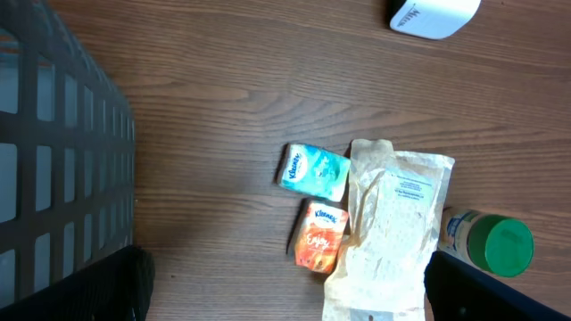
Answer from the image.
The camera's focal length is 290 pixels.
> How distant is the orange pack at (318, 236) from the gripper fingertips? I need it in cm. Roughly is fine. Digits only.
25
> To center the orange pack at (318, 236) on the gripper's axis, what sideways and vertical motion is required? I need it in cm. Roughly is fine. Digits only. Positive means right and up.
[4, -15]
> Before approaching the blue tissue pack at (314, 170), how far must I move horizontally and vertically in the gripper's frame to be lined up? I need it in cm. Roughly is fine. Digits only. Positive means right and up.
[3, -8]
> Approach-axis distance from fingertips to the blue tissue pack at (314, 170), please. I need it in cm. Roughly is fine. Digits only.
22
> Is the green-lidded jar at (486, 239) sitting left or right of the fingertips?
right
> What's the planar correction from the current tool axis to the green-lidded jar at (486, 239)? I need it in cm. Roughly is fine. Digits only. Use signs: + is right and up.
[22, -14]
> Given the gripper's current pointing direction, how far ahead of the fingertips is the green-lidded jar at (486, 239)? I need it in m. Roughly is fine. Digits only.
0.17
